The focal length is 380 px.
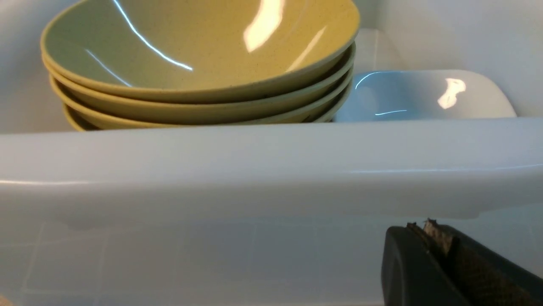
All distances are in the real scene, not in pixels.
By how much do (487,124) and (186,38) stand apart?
0.838ft

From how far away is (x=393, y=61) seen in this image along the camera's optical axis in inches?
19.68

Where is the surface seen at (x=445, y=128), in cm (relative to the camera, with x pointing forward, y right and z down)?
(12.3, 5.5, -0.9)

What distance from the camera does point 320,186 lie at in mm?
112

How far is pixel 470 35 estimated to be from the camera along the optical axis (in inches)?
13.55

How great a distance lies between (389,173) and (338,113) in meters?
0.168

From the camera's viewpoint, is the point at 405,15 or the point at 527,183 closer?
the point at 527,183

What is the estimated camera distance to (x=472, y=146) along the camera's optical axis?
0.118 metres

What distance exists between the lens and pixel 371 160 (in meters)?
0.114

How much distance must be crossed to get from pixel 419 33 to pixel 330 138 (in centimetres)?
39.1

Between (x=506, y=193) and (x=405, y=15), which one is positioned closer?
(x=506, y=193)

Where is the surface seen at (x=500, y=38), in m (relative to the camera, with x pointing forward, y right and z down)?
(0.302, 0.178, -0.093)

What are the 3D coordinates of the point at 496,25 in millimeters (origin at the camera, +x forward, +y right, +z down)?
(306, 177, -105)

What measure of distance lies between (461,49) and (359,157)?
0.304 m

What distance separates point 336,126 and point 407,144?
2.2 centimetres

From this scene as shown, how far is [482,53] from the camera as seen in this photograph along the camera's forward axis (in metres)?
0.325

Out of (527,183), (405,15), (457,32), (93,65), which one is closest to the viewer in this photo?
(527,183)

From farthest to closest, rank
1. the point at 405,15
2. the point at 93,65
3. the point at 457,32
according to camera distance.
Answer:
the point at 405,15 → the point at 457,32 → the point at 93,65

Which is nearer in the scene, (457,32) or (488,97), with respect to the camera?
(488,97)

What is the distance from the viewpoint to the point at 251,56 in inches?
12.27

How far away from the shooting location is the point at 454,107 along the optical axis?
296 mm

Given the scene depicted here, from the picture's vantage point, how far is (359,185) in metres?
0.112

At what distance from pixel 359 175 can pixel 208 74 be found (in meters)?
0.226
